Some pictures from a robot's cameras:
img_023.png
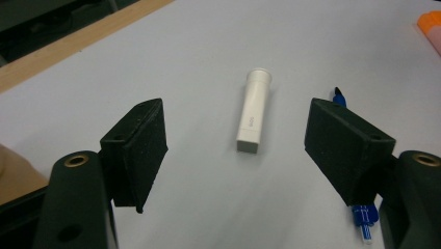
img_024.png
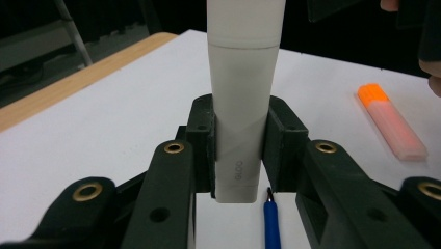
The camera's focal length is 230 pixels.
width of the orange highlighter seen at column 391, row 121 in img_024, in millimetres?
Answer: 29mm
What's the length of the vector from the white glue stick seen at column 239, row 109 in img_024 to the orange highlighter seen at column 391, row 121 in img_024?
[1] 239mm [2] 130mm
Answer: 1
